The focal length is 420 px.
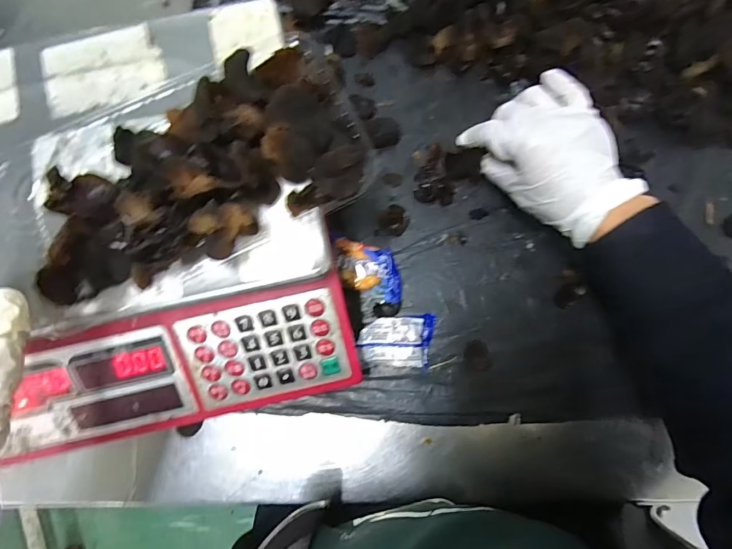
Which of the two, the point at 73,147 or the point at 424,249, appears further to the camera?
the point at 424,249

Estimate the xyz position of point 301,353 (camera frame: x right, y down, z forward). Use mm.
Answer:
(-51, 62, 328)

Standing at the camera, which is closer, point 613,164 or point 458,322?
point 613,164

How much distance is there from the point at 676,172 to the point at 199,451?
20.17 inches

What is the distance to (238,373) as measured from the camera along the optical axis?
1.074 feet

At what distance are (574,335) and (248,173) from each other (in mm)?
311

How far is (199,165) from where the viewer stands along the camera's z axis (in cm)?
25.6

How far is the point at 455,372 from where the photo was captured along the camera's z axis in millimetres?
376

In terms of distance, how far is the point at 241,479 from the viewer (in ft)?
1.209

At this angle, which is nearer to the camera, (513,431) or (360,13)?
(513,431)

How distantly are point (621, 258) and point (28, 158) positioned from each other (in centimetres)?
45.7

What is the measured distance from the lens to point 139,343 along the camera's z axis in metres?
0.317

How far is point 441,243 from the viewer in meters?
0.394

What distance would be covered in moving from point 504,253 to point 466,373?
0.116 meters

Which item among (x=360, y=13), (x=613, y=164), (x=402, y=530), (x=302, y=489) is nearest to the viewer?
(x=402, y=530)

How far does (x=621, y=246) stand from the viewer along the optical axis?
346 mm

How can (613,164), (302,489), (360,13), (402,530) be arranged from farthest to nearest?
(360,13) > (302,489) > (613,164) > (402,530)

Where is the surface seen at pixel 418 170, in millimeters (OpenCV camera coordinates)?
(51, -101, 405)

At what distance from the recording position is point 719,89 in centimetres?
39.6

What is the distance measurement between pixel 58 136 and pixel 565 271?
1.379ft

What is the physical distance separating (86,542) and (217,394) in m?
1.128

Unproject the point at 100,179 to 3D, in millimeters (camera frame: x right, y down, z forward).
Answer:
(-182, -65, 287)

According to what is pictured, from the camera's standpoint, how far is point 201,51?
1.029 ft
